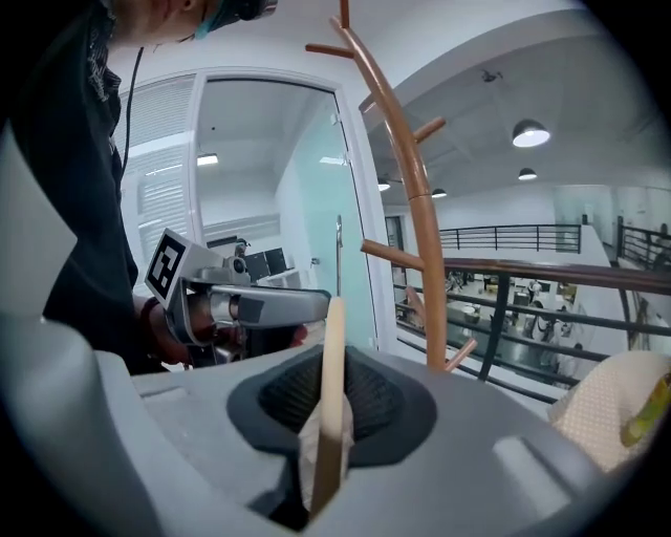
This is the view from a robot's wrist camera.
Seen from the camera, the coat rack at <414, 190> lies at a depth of 182 mm.
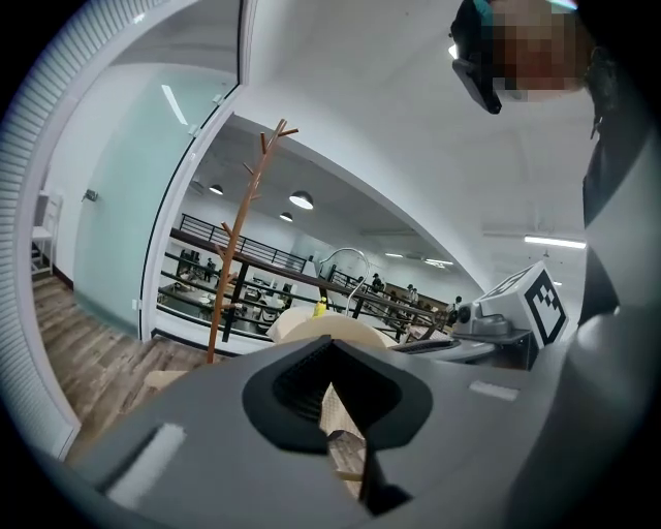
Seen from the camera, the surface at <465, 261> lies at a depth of 3014 mm.
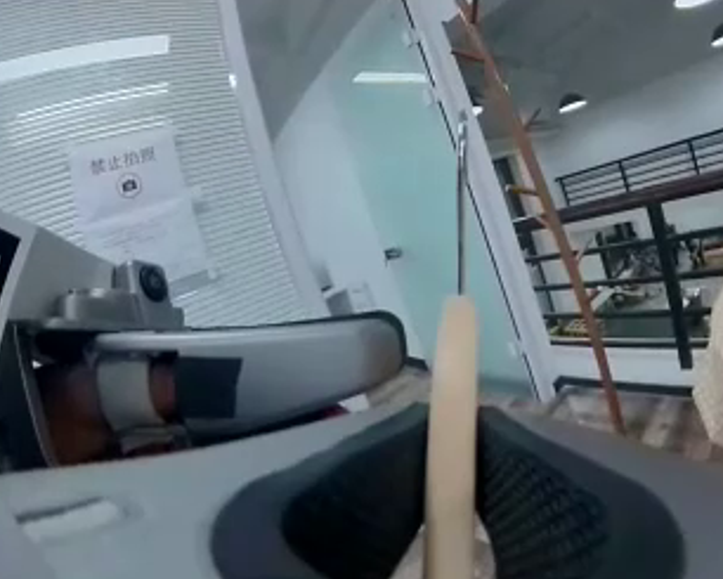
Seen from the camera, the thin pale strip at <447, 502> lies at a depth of 93 mm.
